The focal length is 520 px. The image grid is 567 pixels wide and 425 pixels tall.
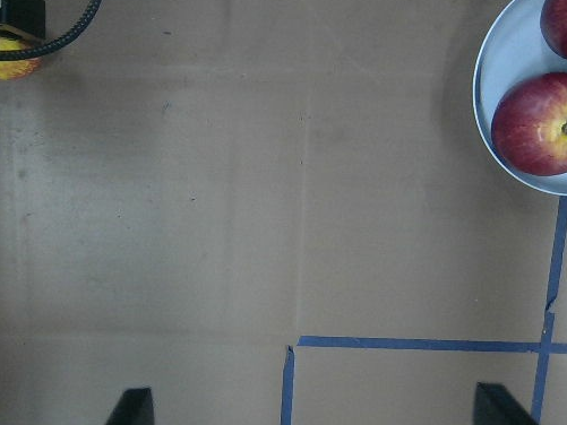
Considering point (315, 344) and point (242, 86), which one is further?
point (315, 344)

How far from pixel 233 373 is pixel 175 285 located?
100 millimetres

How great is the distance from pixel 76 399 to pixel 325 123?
34.5 centimetres

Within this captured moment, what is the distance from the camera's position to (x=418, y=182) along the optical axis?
0.464 m

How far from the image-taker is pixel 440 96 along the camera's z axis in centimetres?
45.1

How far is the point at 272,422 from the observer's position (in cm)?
50.2

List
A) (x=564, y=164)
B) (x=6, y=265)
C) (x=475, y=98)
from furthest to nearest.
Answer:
(x=6, y=265) > (x=475, y=98) > (x=564, y=164)

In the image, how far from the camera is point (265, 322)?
483 mm

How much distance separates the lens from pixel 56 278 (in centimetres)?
47.0

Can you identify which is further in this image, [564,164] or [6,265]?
[6,265]

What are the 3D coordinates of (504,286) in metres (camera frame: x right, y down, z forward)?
(0.202, 0.068, 0.483)

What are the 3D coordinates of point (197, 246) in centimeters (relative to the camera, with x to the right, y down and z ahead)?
(-7.7, 3.1, 46.9)

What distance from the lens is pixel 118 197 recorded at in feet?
1.503

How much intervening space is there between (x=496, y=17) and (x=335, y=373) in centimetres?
34.6

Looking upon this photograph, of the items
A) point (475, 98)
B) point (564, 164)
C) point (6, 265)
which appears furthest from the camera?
point (6, 265)

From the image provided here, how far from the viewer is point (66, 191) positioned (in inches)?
17.94

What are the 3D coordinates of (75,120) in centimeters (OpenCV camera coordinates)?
(-17.9, -7.9, 44.5)

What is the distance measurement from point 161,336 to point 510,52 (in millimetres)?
395

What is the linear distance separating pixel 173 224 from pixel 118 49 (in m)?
0.156

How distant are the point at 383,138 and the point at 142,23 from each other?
226mm

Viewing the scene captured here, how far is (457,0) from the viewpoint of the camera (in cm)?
43.7

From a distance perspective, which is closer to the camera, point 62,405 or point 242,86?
point 242,86

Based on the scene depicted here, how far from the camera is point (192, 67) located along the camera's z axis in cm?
44.1
